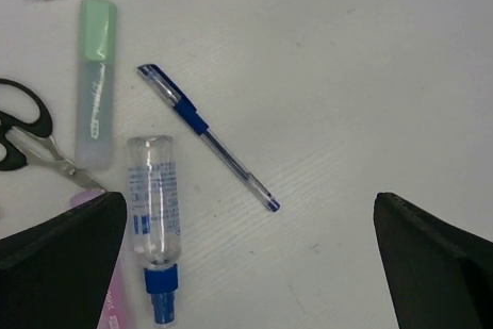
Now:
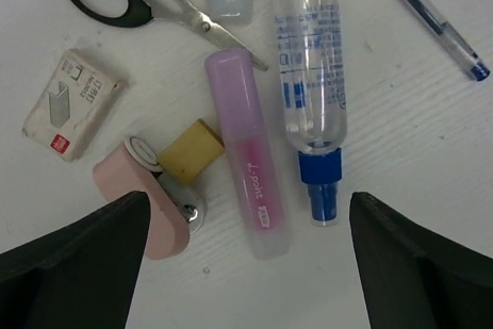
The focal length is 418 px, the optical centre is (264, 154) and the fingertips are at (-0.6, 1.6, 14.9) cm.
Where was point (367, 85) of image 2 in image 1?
[197, 215]
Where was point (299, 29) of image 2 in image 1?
[146, 175]
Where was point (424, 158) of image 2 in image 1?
[240, 268]
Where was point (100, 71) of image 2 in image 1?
out of view
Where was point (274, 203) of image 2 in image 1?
[123, 313]
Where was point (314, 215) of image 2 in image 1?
[156, 320]
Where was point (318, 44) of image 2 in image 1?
[160, 187]
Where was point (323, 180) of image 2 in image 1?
[163, 290]
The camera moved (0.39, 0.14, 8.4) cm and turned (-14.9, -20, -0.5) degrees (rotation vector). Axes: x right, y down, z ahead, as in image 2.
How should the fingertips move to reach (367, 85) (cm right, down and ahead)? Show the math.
Same point in image 1: (197, 215)
Lens distortion: small
Corrected for the turn = (197, 215) rotated by (14.9, 20, 0.5) degrees = (345, 105)
Disparity in x = 345 - 367 = -22 px
Pixels from centre = 345 - 264 = 81 px
Depth = (focal length * move right - pixels from centre * move ahead) / disparity = (418 * 0.39 - 81 * 8.4) / (-22) = (163.02 - 680.4) / (-22) = -517.38 / (-22) = 23.5 cm
Right of the camera = (x - centre x) * depth / focal length = (367 - 264) * 23.5 / 418 = 5.8 cm
Down from the camera = (y - centre y) * depth / focal length = (85 - 154) * 23.5 / 418 = -3.9 cm
Offset = (right, down, depth) - fingertips = (5.8, -3.9, 23.5) - (-0.6, 1.6, 14.9) = (6.4, -5.5, 8.6) cm
Between the fingers? no
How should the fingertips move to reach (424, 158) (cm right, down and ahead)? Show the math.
Same point in image 1: (240, 268)
Lens distortion: small
Corrected for the turn = (240, 268) rotated by (14.9, 20, 0.5) degrees = (388, 158)
Disparity in x = 388 - 424 = -36 px
Pixels from centre = 388 - 264 = 124 px
Depth = (focal length * move right - pixels from centre * move ahead) / disparity = (418 * 0.39 - 124 * 8.4) / (-36) = (163.02 - 1041.6) / (-36) = -878.58 / (-36) = 24.4 cm
Right of the camera = (x - centre x) * depth / focal length = (424 - 264) * 24.4 / 418 = 9.3 cm
Down from the camera = (y - centre y) * depth / focal length = (158 - 154) * 24.4 / 418 = 0.2 cm
Offset = (right, down, depth) - fingertips = (9.3, 0.2, 24.4) - (-0.6, 1.6, 14.9) = (9.9, -1.4, 9.5) cm
Between the fingers? no
